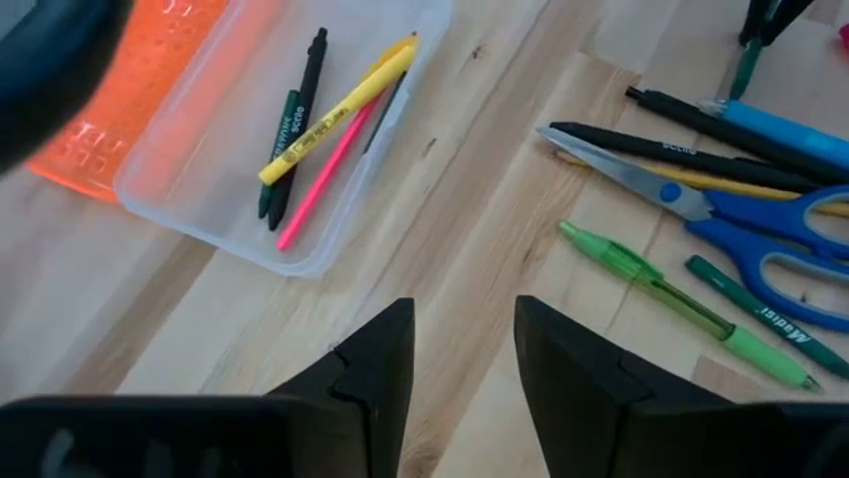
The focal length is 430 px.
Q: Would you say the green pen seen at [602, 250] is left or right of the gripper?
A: Confirmed: right.
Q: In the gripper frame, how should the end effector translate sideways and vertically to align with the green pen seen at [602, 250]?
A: You'd move 8.2 cm right and 2.6 cm down.
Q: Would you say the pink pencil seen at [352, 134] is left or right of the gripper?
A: Confirmed: left.
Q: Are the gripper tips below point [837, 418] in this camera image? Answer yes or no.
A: No.
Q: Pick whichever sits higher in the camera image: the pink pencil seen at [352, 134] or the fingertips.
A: In the camera image, the pink pencil seen at [352, 134] appears higher than the fingertips.
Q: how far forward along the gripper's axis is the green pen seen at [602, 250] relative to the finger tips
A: 11.7 cm from the fingertips.
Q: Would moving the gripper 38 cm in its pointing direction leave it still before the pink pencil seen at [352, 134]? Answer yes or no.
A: No
